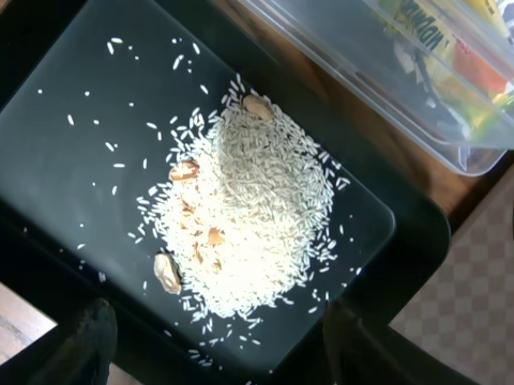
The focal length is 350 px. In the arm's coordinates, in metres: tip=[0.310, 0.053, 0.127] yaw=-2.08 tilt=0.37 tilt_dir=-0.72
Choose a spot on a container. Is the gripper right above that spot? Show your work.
Container: pixel (446, 62)
Spot straight below the gripper: (199, 226)
Gap right in the image ≈ 0.119 m
Gap up in the image ≈ 0.092 m
Image right, in the arm's axes = (cos(yaw), sin(yaw)) = (cos(-2.08), sin(-2.08)) = (-0.487, -0.873)
Image up, in the arm's axes = (-sin(yaw), cos(yaw)) = (0.873, -0.487)
Move = gap right · image right + gap up · image up = 0.119 · (-0.487, -0.873) + 0.092 · (0.873, -0.487) = (0.022, -0.149) m
New position = tip + move = (0.310, 0.053) + (0.022, -0.149) = (0.332, -0.096) m
Length of the move = √(0.022² + (-0.149)²) = 0.151 m
Lined up (within 0.02 m)? 0.151 ≥ 0.02, so no
